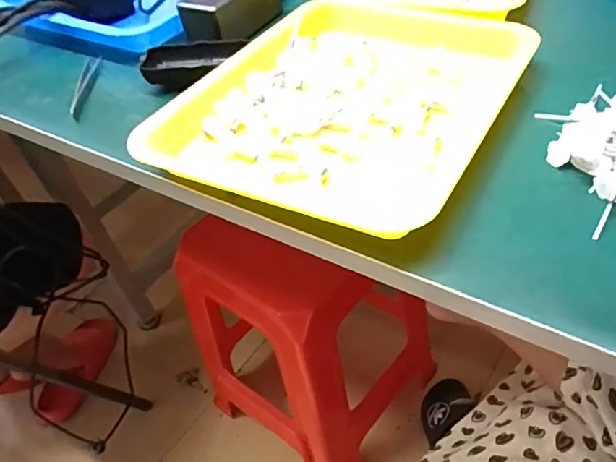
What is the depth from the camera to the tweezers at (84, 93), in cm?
52.3
